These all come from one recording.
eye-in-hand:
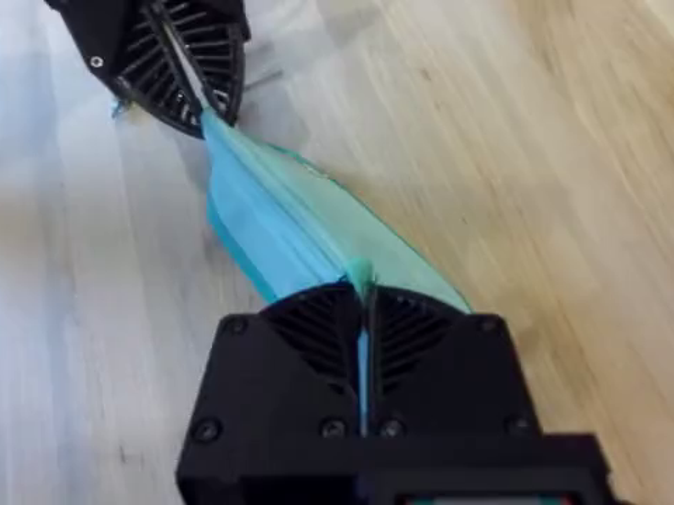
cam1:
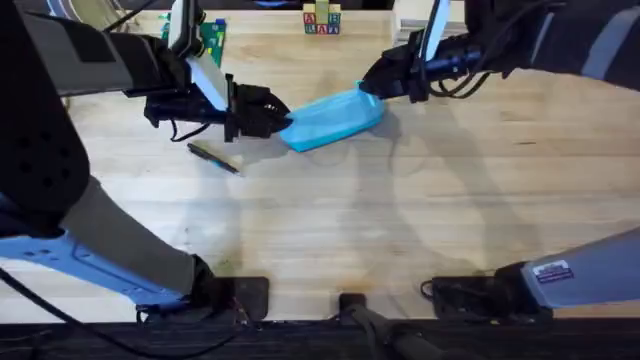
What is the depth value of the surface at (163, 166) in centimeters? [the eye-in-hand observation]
around 38.4cm
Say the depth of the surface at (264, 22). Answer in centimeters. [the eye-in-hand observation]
around 42.1cm
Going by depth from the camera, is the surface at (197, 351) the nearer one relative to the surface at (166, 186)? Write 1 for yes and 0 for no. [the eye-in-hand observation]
1
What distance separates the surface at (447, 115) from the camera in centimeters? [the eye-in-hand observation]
around 36.3cm
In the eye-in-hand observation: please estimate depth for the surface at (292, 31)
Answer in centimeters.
around 41.4cm
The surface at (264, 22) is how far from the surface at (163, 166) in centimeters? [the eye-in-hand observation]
around 14.7cm
